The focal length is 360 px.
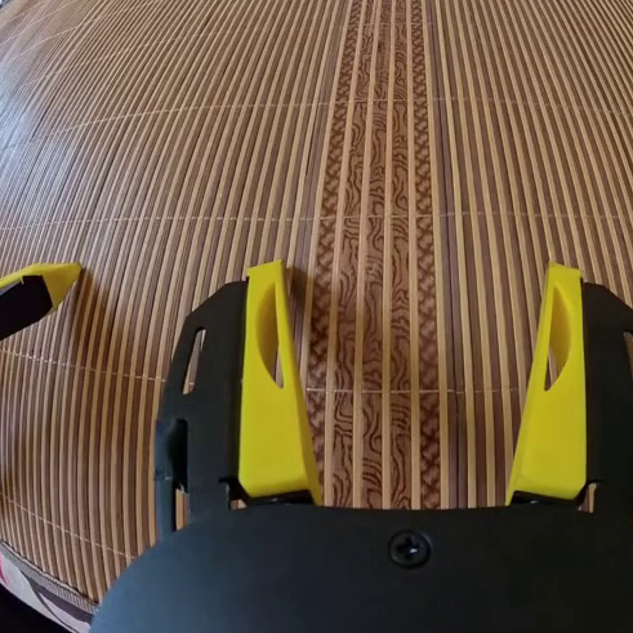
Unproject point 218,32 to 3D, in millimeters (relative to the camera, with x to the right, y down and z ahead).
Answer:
(-82, -193, 207)

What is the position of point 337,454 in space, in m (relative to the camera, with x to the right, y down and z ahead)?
(0.006, 0.049, 0.127)

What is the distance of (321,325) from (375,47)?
0.166m

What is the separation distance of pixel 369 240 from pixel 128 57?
10.03 inches

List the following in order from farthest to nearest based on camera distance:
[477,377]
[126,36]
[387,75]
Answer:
1. [126,36]
2. [387,75]
3. [477,377]

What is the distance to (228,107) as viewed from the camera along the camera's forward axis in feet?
0.590

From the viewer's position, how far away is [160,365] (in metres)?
0.149

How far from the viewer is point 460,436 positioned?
0.117 meters

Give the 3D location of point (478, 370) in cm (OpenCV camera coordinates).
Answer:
(5.7, 2.1, 12.1)

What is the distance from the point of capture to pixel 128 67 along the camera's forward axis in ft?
0.716

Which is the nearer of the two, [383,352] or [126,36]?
[383,352]

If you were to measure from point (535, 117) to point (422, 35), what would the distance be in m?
0.091

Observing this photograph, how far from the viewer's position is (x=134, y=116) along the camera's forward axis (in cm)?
19.7

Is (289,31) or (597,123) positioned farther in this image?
(289,31)

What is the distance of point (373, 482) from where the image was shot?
121mm

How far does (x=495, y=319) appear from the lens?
0.405 feet

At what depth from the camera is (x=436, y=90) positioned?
6.13 inches

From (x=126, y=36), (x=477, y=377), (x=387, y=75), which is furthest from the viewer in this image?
(x=126, y=36)

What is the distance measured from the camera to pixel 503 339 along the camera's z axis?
0.396 ft

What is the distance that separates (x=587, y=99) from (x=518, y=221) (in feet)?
0.330

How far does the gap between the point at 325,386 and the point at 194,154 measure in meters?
0.134

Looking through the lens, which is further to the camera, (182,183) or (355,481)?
(182,183)

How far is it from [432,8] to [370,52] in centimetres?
6.8
